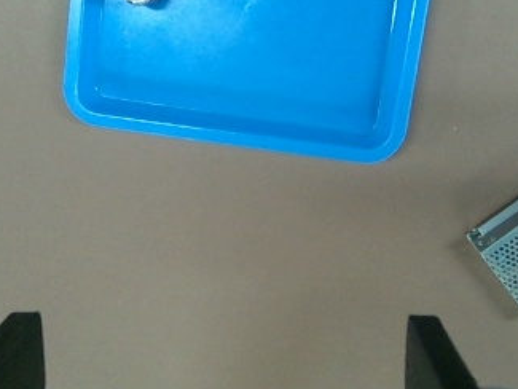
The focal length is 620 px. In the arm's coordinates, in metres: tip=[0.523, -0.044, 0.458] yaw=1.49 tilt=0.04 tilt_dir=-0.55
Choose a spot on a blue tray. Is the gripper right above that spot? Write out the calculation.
Blue tray: at (227, 137)
Where the gripper would land: (262, 121)
Error right in the picture ~ -0.034 m
Error up in the picture ~ -0.013 m
Picture right, in the arm's axes = (cos(yaw), sin(yaw)) = (cos(1.49), sin(1.49)) = (0.081, 0.997)
Picture up, in the arm's axes = (-sin(yaw), cos(yaw)) = (-0.997, 0.081)
Move = error right * picture right + error up * picture up = -0.034 * (0.081, 0.997) + (-0.013) * (-0.997, 0.081) = (0.010, -0.035) m
Target = tip + move = (0.523, -0.044) + (0.010, -0.035) = (0.533, -0.079) m
Distance to move = sqrt(0.010**2 + (-0.035)**2) = 0.036 m
Lined up (within 0.02 m)? 0.036 >= 0.02, so no
